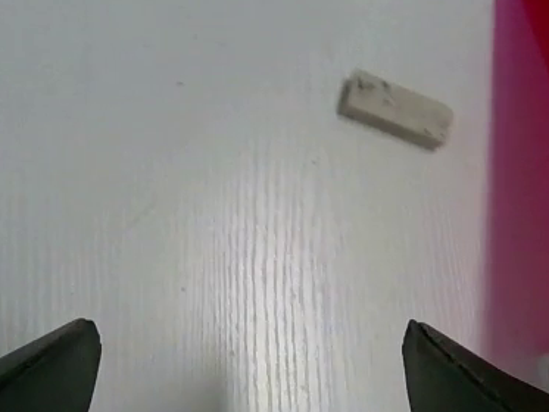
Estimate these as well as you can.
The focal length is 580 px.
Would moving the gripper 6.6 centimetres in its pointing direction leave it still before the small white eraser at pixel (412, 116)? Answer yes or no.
Yes
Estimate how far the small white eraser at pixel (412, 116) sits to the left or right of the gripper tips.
Right by 7.3 centimetres
